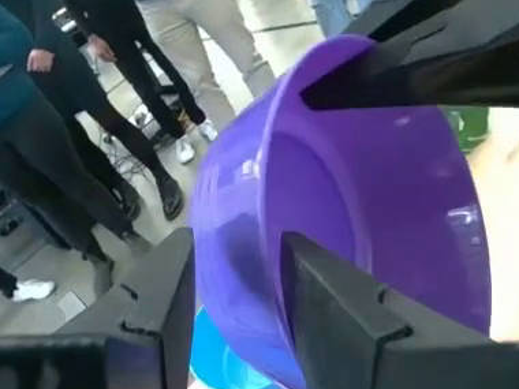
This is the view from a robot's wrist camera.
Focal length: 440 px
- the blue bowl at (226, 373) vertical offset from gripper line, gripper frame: Down: 24.8 centimetres
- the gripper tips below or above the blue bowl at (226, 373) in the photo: Above
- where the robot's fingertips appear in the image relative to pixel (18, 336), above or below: Above
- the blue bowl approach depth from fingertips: 21.2 centimetres
